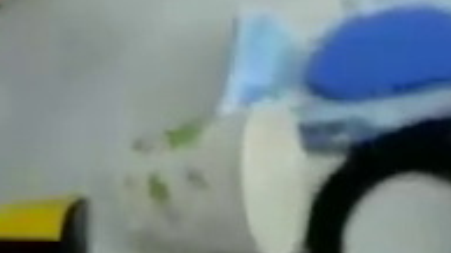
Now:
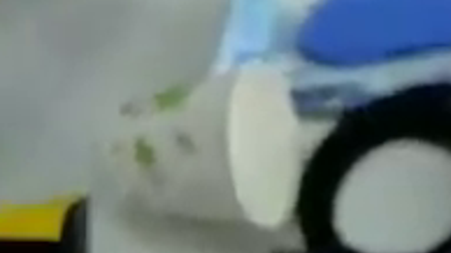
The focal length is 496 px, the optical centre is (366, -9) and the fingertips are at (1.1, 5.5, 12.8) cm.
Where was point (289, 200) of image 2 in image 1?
[299, 233]
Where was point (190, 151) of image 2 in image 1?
[202, 187]
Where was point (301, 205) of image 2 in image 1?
[310, 237]
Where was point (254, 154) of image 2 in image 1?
[266, 190]
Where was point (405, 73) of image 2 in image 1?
[412, 107]
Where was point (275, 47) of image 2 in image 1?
[282, 82]
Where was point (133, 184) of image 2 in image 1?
[147, 219]
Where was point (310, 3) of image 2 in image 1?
[316, 38]
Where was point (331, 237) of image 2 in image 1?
out of view
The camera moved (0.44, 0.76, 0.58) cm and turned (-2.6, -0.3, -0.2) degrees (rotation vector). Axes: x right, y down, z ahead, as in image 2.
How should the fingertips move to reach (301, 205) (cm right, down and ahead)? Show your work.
Same point in image 1: (310, 237)
Lens distortion: noticeable, but triangulation still works here
With the camera's turn undone = (310, 237) rotated by (2.6, 0.3, 0.2) degrees = (313, 209)
Parallax in x = 313 − 301 = 12 px
Pixels from centre = 313 − 366 = -53 px
Depth = (focal length × move right − pixels from centre × move ahead) ÷ parallax = (496 × 0.44 − (-53) × 0.58) ÷ 12 = (218.24 − (-30.74)) ÷ 12 = 248.98 ÷ 12 = 20.7 cm
Right of the camera ≈ -2.9 cm
Down from the camera ≈ 9.7 cm
From the fingertips = (right, down, depth) − fingertips = (-2.9, 9.7, 20.7) − (1.1, 5.5, 12.8) = (-4.0, 4.2, 7.9) cm
Between the fingers? no
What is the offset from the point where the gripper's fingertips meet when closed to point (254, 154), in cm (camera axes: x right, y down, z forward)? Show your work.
Same point in image 1: (266, 190)
Lens distortion: too large to triangulate
Depth ≈ 18.6 cm
Right of the camera ≈ -4.4 cm
Down from the camera ≈ 6.5 cm
From the fingertips = (right, down, depth) − fingertips = (-4.4, 6.5, 18.6) − (1.1, 5.5, 12.8) = (-5.5, 1.0, 5.8) cm
Between the fingers? no
